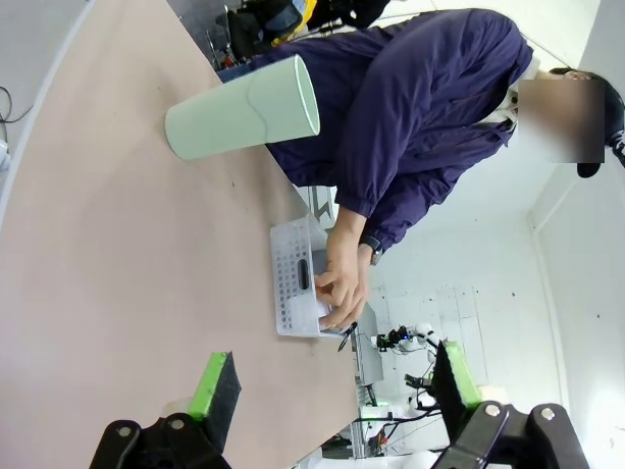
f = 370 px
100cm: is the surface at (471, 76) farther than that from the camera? No
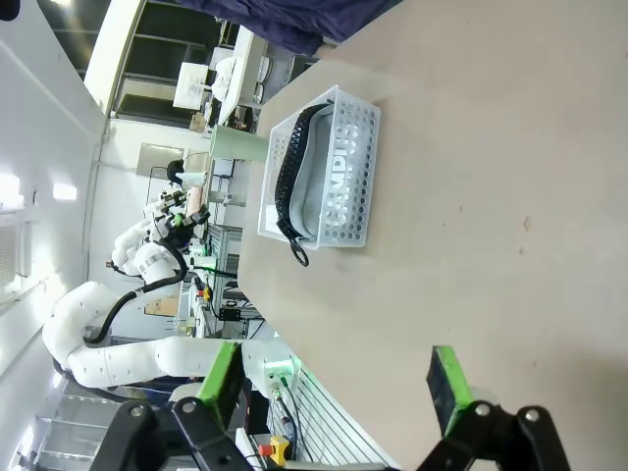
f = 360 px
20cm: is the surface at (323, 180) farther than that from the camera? Yes
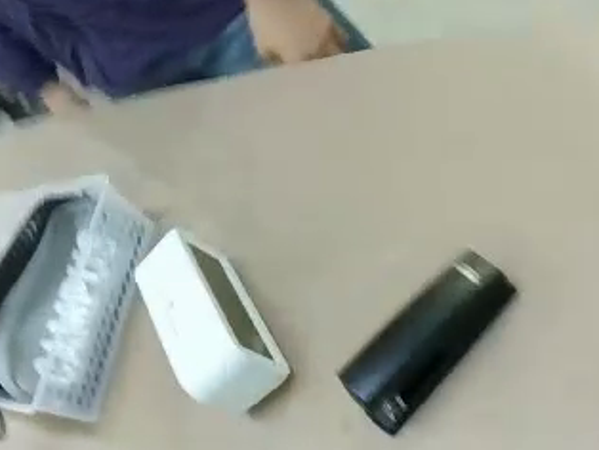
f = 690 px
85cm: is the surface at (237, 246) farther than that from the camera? No
